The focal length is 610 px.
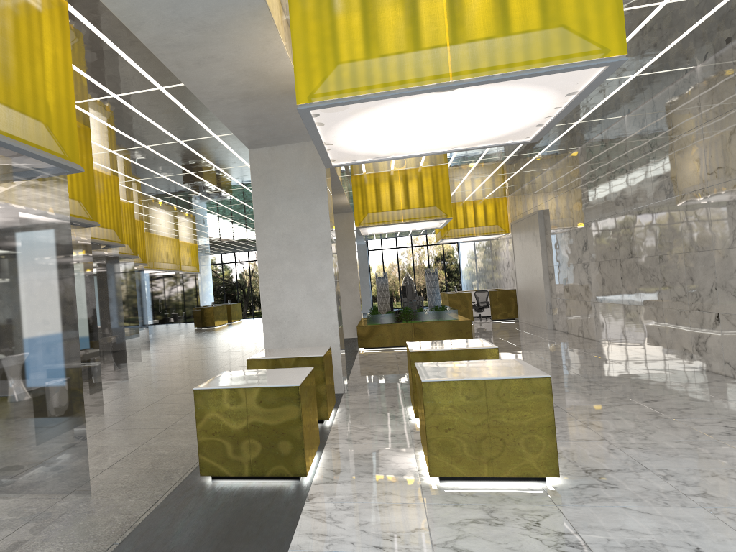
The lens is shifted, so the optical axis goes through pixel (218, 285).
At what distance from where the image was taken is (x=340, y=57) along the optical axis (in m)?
6.32

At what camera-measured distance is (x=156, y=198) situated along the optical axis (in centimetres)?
2223

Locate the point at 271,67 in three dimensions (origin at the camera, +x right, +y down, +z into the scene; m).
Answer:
(0.74, -3.04, 8.58)

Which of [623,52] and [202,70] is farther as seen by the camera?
[202,70]

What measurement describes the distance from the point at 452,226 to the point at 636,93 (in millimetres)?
16886

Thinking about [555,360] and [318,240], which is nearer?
[318,240]

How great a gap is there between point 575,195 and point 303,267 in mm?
11704

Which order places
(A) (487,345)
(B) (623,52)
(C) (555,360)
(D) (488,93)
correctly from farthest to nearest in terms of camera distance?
(C) (555,360)
(A) (487,345)
(D) (488,93)
(B) (623,52)

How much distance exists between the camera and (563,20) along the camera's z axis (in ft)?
19.0

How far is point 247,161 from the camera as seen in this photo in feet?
55.9

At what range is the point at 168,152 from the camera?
15.4 m

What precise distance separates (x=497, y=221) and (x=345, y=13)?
26017 millimetres

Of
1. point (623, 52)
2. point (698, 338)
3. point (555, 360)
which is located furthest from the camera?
point (555, 360)

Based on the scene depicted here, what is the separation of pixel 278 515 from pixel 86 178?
8.31 m

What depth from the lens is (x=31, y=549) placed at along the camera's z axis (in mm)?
5747

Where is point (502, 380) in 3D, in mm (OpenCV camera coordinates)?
(2997, 1007, 6485)

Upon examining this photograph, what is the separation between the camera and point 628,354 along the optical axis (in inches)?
602

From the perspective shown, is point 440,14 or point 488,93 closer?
point 440,14

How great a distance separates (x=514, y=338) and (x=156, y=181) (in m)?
13.2

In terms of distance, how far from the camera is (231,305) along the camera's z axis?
47964 mm

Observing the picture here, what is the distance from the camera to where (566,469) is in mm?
6884

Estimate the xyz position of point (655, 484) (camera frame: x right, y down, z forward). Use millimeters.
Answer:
(4420, 2017, 6227)

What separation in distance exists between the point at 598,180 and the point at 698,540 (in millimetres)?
15088
